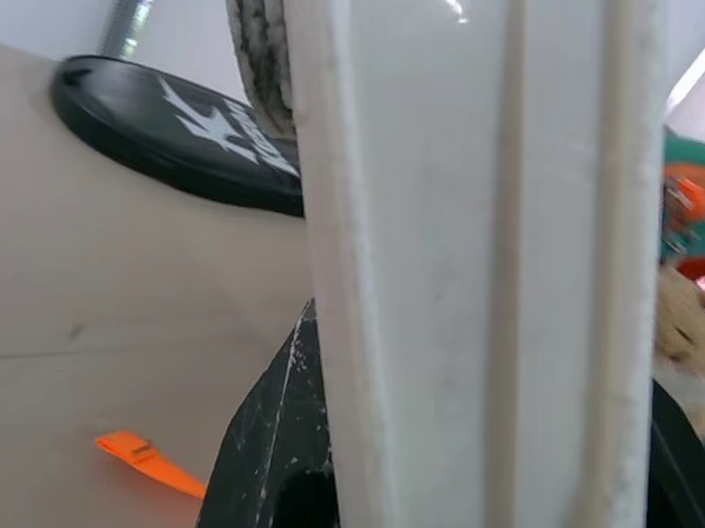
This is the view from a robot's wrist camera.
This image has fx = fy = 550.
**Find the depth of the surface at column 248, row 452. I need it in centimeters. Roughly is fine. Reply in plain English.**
The surface at column 248, row 452 is at a depth of 6cm.

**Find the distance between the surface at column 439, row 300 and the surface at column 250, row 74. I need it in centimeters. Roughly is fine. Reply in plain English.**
The 3D distance between the surface at column 439, row 300 and the surface at column 250, row 74 comes to 4cm.

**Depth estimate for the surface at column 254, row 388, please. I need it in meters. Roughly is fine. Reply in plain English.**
The estimated depth of the surface at column 254, row 388 from the camera is 0.07m.

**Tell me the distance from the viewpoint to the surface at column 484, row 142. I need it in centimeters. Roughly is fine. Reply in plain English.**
The distance between the lens and the surface at column 484, row 142 is 6cm.

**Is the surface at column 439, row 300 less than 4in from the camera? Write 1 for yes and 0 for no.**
1

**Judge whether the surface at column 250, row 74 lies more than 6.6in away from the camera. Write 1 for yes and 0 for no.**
0

